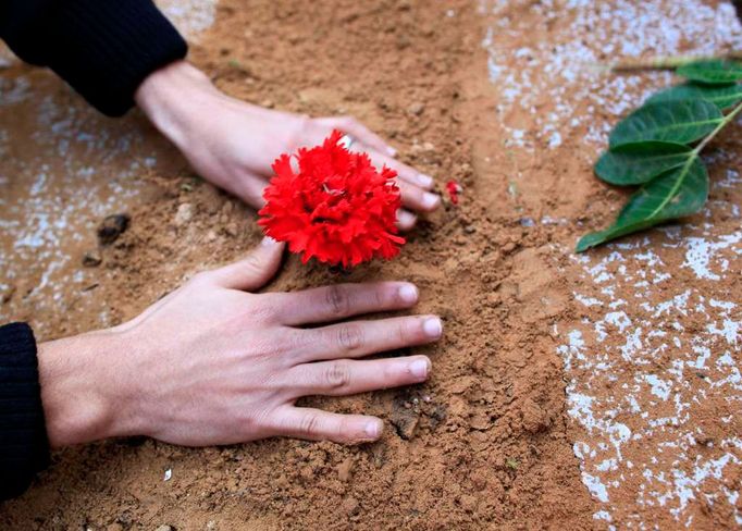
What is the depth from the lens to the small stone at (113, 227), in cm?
75.3
